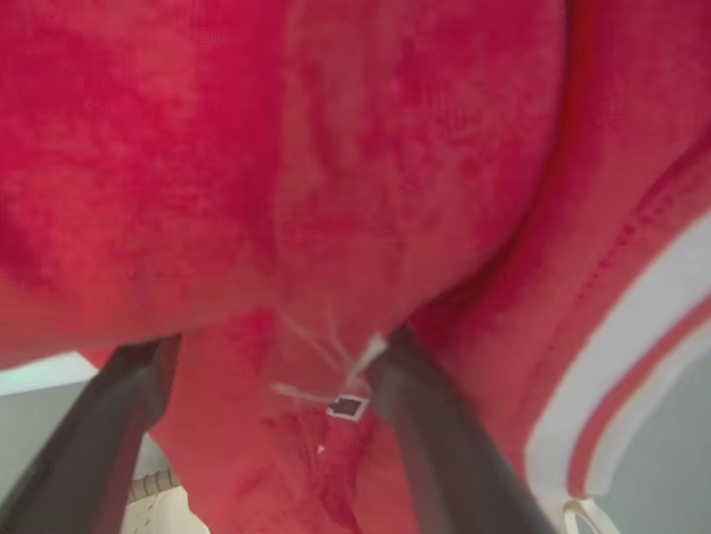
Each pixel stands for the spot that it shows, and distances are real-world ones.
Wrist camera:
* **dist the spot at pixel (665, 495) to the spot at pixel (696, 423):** 74 millimetres
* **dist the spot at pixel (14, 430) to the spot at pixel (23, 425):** 8 millimetres
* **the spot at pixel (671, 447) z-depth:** 438 millimetres
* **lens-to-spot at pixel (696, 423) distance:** 448 millimetres
